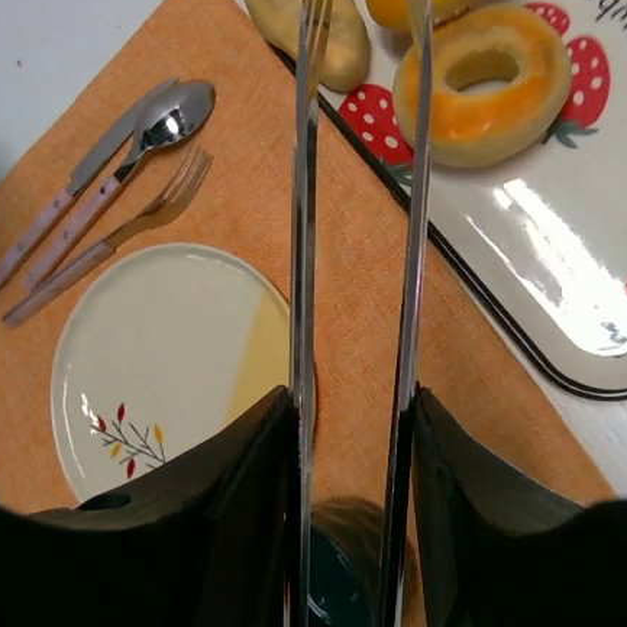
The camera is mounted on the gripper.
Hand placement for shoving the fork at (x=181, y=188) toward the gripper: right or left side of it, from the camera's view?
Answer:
left
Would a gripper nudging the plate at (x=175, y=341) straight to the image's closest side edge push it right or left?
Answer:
left
